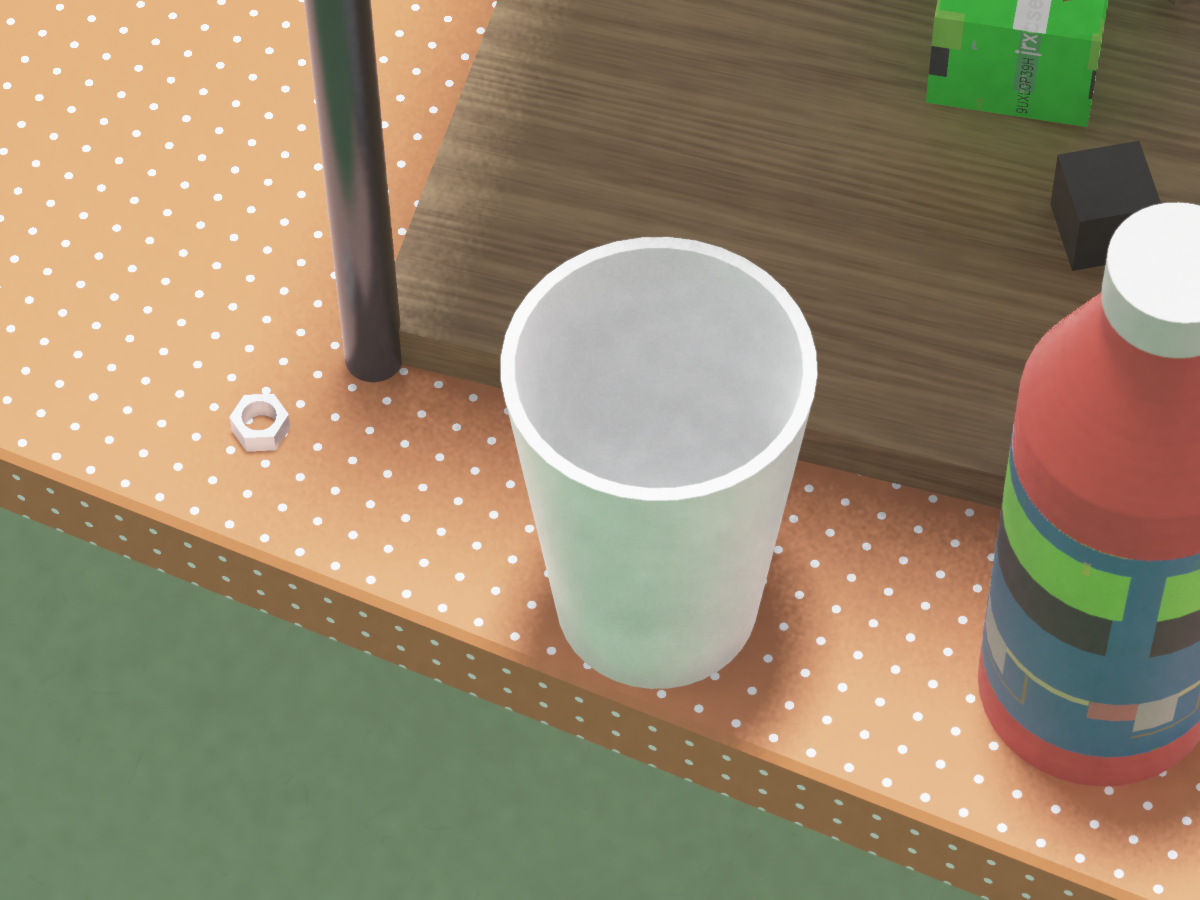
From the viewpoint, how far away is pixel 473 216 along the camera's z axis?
1011 millimetres

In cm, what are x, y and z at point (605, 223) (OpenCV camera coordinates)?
(0.1, -5.8, 100.9)

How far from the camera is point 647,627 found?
3.022 feet

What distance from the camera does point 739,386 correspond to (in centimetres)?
92.3

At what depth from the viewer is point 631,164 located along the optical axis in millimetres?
1019

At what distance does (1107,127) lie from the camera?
3.361 feet

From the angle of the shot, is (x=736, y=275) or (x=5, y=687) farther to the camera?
(x=5, y=687)

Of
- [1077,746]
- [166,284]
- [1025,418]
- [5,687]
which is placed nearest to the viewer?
[1025,418]

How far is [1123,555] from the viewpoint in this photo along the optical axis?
2.785 ft

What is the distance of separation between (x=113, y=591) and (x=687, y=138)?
1.032m

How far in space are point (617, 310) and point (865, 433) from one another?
0.304ft

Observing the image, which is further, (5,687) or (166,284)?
(5,687)

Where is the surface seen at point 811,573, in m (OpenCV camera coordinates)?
(0.052, 0.031, 0.970)

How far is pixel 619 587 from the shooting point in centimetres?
90.4

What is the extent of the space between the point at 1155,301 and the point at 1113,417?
3.5cm

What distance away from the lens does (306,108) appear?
104.9 centimetres

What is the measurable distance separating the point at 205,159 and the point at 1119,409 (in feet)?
1.024

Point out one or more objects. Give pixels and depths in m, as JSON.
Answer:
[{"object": "cube", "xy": [1099, 198], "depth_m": 0.986}, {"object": "nut", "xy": [255, 409], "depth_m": 0.994}]
